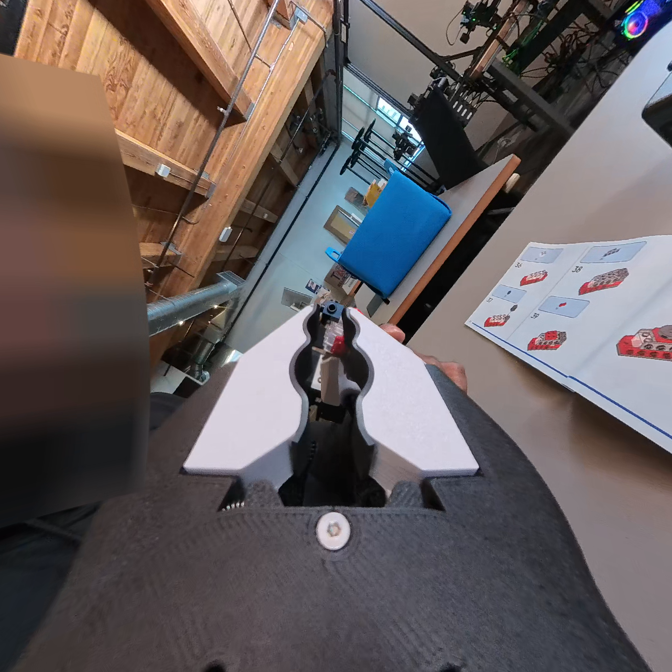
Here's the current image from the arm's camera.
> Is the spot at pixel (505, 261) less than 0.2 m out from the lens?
nope
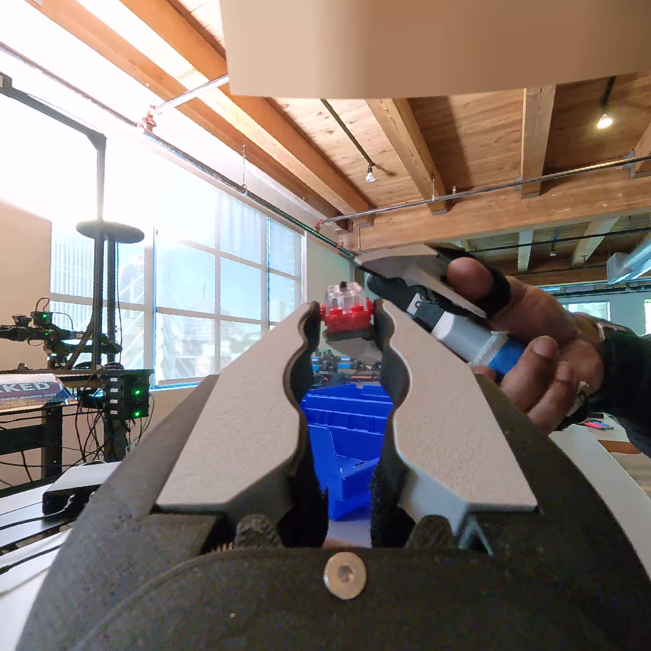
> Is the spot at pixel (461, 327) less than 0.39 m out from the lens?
yep
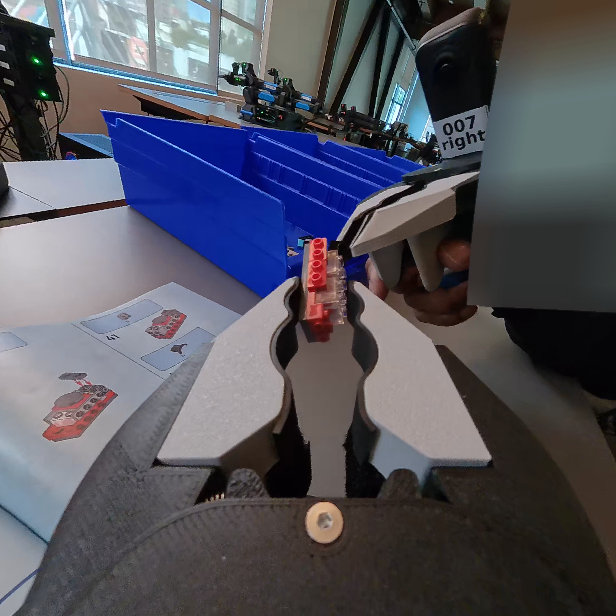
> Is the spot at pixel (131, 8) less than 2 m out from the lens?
nope
